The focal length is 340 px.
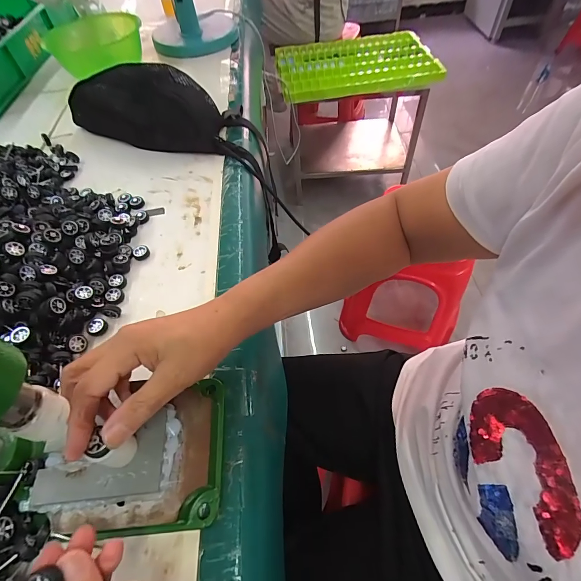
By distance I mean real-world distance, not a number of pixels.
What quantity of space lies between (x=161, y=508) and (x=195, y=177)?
42.4 cm

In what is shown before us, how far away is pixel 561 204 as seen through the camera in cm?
20.3

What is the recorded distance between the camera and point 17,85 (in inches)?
28.03

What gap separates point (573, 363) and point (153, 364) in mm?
266

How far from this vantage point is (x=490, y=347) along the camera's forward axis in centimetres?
25.2

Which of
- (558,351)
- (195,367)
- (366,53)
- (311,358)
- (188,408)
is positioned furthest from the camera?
(366,53)

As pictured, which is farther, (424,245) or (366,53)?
(366,53)

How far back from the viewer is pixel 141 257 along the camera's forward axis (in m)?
0.42

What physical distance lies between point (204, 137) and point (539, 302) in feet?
1.56

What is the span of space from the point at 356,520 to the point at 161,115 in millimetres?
665

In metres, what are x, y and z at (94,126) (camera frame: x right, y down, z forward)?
(-0.335, -0.279, 0.578)

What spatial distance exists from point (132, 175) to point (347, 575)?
651 millimetres

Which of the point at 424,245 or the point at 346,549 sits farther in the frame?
the point at 346,549

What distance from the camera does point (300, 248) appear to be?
321mm

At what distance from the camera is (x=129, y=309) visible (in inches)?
15.17

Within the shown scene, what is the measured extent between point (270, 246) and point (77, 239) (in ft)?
1.28

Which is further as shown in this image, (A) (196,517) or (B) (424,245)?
(B) (424,245)

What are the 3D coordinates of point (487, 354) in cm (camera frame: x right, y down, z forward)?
(14.7, 4.8, 25.3)

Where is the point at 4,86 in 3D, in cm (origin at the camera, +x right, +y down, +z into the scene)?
(-57.1, -40.7, 67.8)

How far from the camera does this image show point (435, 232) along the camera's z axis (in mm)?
325

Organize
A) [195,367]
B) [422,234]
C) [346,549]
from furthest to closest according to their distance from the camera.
[346,549]
[422,234]
[195,367]

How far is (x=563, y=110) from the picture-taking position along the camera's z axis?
0.689ft

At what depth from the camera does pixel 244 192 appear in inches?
19.32
